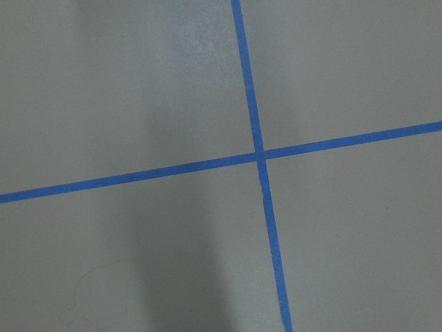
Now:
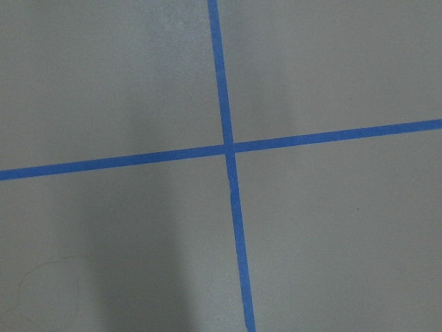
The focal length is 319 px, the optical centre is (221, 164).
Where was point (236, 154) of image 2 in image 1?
[267, 161]
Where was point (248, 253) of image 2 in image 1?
[283, 253]
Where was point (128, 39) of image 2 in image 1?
[163, 60]
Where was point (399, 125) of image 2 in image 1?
[423, 126]
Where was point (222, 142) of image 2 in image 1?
[253, 150]
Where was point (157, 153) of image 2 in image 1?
[194, 163]
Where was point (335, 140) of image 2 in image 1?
[361, 143]
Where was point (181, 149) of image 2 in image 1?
[215, 158]
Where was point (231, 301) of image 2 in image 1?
[268, 300]
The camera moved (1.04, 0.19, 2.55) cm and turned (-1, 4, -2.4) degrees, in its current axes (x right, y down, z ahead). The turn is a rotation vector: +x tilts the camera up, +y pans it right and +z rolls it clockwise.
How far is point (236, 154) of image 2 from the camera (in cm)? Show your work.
Match in image 1: (267, 161)
Lens distortion: small
Corrected for the turn = (267, 161) rotated by (1, -4, 2.4) degrees = (245, 157)
Parallax in x = 245 - 236 = 9 px, too small to triangulate
Depth by eye: about 32.9 cm
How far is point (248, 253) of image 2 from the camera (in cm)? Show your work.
Match in image 1: (283, 253)
Lens distortion: small
Corrected for the turn = (283, 253) rotated by (1, -4, 2.4) degrees = (256, 248)
Parallax in x = 256 - 248 = 8 px, too small to triangulate
Depth by eye: about 32.7 cm
